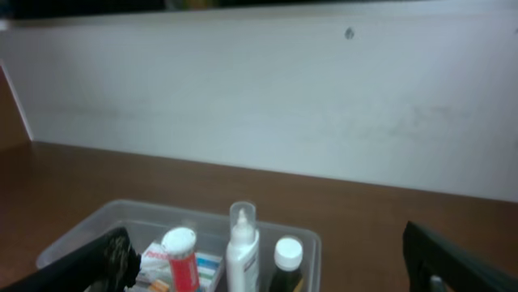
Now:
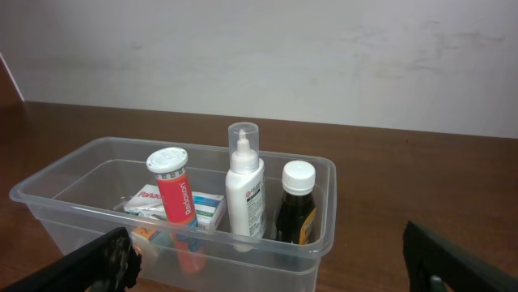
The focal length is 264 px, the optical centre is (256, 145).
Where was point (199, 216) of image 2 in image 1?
[201, 279]
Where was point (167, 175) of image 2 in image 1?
[179, 256]
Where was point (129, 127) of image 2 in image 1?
[133, 174]
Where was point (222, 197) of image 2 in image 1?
[221, 260]
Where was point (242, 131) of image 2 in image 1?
[241, 211]
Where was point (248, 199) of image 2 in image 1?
[245, 270]
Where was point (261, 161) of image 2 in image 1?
[257, 233]
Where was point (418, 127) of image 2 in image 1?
[401, 184]
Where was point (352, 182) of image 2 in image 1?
[339, 242]
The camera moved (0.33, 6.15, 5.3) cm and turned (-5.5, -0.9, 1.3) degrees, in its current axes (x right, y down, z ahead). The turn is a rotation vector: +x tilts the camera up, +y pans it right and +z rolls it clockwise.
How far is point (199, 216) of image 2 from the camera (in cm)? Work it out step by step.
Same point in image 1: (201, 279)
Lens distortion: small
Corrected for the turn = (201, 279) rotated by (5.5, 0.9, -1.3) degrees = (210, 249)
Disparity in y = 249 - 216 = 33 px
Pixels from centre = 249 - 145 = 104 px
Depth = (focal length * move down - pixels from centre * move ahead) / disparity = (264 * 6.15 - 104 * 5.3) / 33 = (1623.6 - 551.2) / 33 = 1072.4 / 33 = 32.5 cm
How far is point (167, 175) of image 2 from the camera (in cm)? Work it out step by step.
Same point in image 1: (179, 256)
Lens distortion: small
Corrected for the turn = (179, 256) rotated by (5.5, 0.9, -1.3) degrees = (188, 228)
Disparity in y = 228 - 175 = 53 px
Pixels from centre = 228 - 145 = 83 px
Depth = (focal length * move down - pixels from centre * move ahead) / disparity = (264 * 6.15 - 83 * 5.3) / 53 = (1623.6 - 439.9) / 53 = 1183.7 / 53 = 22.3 cm
